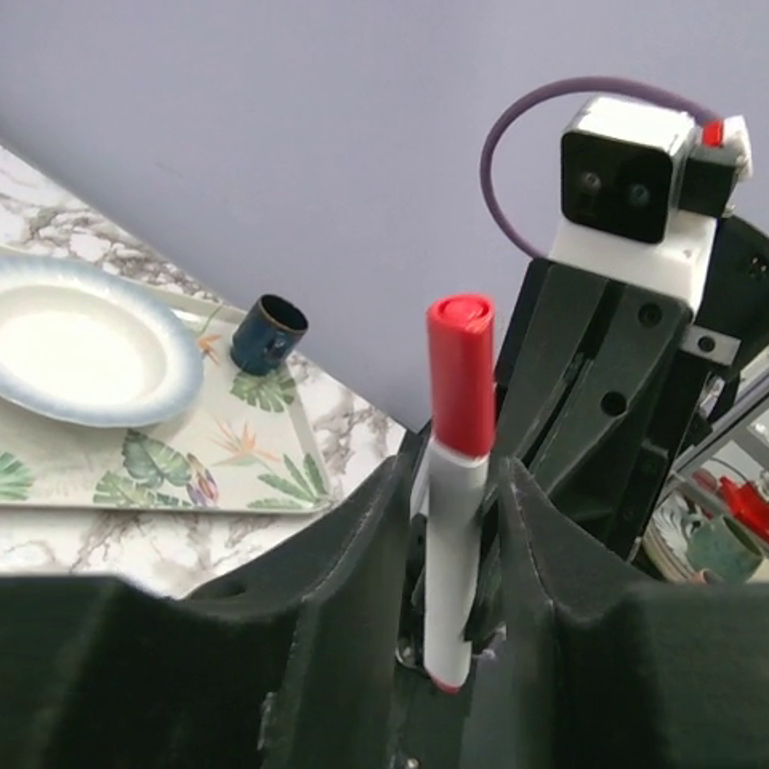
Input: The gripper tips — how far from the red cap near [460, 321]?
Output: approximately 2.2 inches
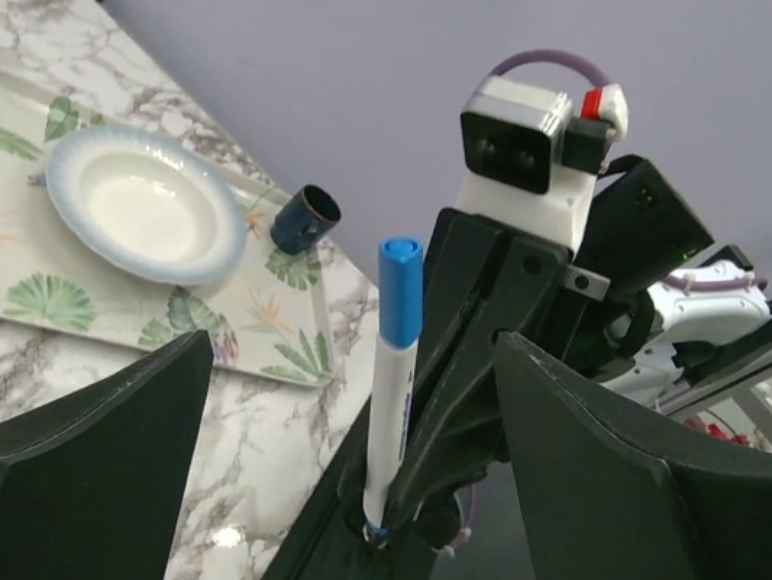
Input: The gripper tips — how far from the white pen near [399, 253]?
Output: approximately 1.1 inches
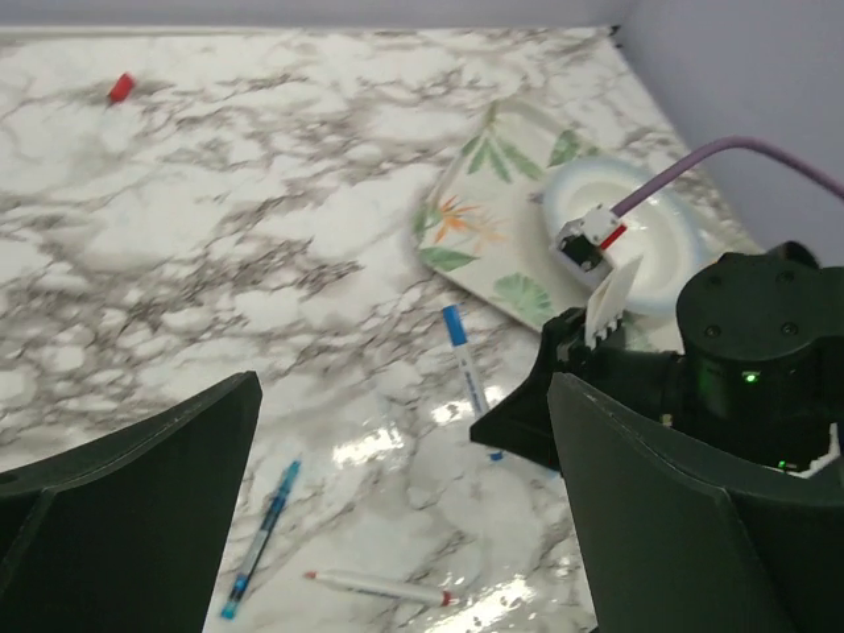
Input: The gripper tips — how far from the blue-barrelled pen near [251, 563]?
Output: approximately 11.6 inches
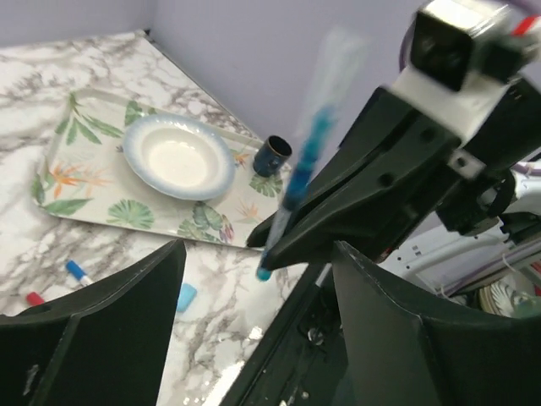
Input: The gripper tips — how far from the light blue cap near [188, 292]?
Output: approximately 15.4 inches
